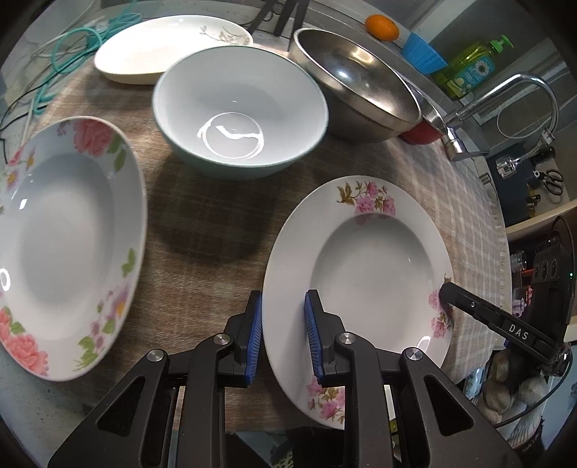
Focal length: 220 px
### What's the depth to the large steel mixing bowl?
Approx. 19.8 cm

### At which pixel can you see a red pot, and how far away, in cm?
column 422, row 135, 22.7 cm

